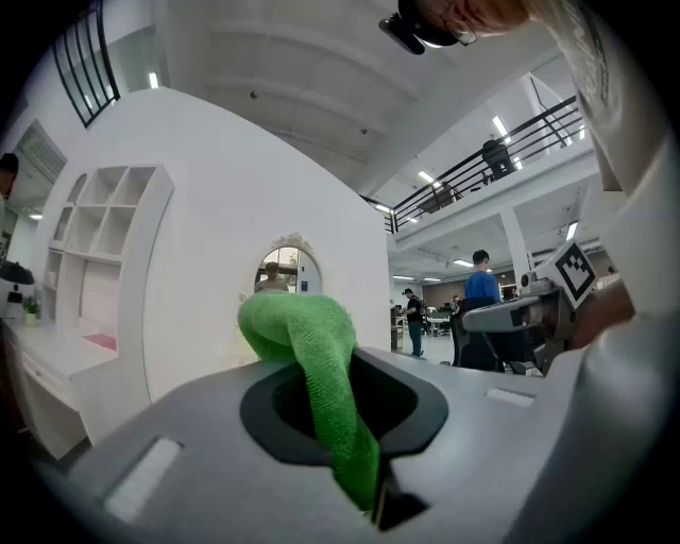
**Question:** Compare the depth of the surface at (412,223) and the cloth at (311,357); which is closer to the camera?
**Answer:** I'd say the cloth at (311,357).

**Question:** Guess how far the surface at (312,209) is from the lens. Give it in meters.
**Answer:** It's roughly 1.29 meters from the lens.

**Question:** The surface at (339,150) is how far from the camera in meters?
**Answer:** Estimated at 4.40 meters.

**Question:** Assess if the surface at (368,268) is at a larger distance from the camera than the surface at (464,141). (Y/N)
**Answer:** N

